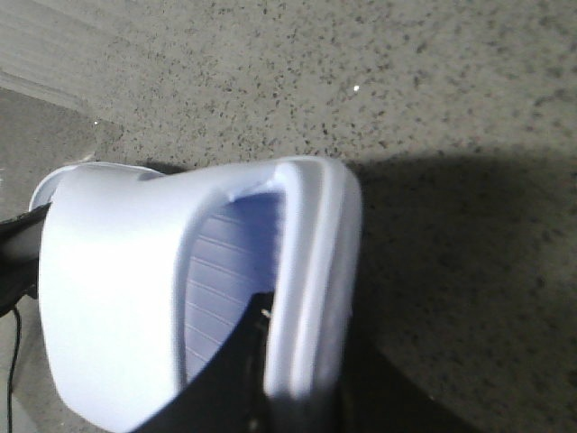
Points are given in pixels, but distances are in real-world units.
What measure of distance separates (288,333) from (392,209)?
0.326ft

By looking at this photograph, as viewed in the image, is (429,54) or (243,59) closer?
(429,54)

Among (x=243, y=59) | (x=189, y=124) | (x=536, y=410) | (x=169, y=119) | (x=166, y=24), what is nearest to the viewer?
(x=536, y=410)

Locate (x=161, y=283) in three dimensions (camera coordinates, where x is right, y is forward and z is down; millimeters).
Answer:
(-38, 135, 24)

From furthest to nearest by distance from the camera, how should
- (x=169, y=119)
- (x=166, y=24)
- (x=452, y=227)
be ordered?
(x=166, y=24), (x=169, y=119), (x=452, y=227)

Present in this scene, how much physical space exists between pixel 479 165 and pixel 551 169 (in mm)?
21

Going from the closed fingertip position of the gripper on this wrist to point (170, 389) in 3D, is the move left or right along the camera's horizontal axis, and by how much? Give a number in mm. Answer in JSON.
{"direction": "left", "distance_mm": 39}

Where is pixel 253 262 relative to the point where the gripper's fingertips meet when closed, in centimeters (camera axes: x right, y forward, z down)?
(-1.3, 2.2, -1.4)

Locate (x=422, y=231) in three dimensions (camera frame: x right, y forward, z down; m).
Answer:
(0.048, 0.157, 0.009)

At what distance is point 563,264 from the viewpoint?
12.6 cm

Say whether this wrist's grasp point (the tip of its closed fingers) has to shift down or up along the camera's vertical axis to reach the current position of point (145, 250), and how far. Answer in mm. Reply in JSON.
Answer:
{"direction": "up", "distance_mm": 18}

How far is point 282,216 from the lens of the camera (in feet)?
0.42

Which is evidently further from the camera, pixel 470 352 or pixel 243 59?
pixel 243 59

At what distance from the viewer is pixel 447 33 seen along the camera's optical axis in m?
0.16

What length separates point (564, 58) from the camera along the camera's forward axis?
0.440ft

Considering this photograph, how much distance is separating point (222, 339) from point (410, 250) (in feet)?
0.24

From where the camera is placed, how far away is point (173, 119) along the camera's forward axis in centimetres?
30.0

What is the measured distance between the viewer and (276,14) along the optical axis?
0.784 ft

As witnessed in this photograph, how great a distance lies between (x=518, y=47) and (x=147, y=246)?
135 mm

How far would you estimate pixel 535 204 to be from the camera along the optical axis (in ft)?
0.44

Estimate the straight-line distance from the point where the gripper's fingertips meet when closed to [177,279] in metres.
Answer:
0.04

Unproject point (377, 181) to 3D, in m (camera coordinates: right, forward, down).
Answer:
(0.036, 0.174, -0.009)

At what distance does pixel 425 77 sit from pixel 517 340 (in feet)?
0.31

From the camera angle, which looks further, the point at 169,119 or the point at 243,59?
the point at 169,119

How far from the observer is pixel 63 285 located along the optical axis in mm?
168

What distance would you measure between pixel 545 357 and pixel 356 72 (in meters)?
0.13

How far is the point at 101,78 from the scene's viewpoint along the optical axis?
0.41 metres
